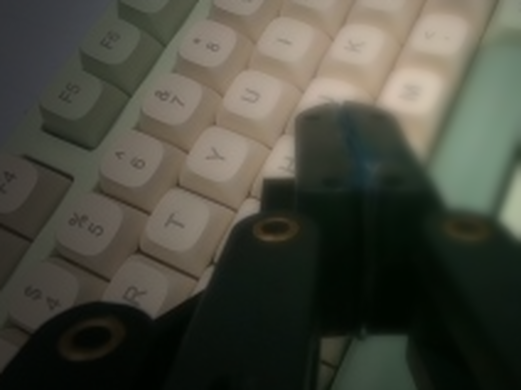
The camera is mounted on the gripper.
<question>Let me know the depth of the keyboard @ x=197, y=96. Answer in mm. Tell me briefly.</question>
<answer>Maybe 140 mm.</answer>
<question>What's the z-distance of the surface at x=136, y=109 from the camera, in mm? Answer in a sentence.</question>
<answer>I'd say 149 mm.</answer>
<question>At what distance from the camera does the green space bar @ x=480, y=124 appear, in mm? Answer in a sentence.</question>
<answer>It's 120 mm away.</answer>
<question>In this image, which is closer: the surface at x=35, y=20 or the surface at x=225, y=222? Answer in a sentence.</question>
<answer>The surface at x=225, y=222 is closer.</answer>
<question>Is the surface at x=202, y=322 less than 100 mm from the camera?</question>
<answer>yes</answer>
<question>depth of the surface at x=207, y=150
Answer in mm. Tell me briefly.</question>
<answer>134 mm or so.</answer>
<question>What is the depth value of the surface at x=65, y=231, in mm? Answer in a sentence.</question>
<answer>I'd estimate 131 mm.</answer>
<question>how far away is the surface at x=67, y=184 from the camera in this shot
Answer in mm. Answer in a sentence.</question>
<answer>I'd say 145 mm.</answer>
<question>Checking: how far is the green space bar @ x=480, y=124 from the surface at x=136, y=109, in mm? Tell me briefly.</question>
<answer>Just about 90 mm.</answer>
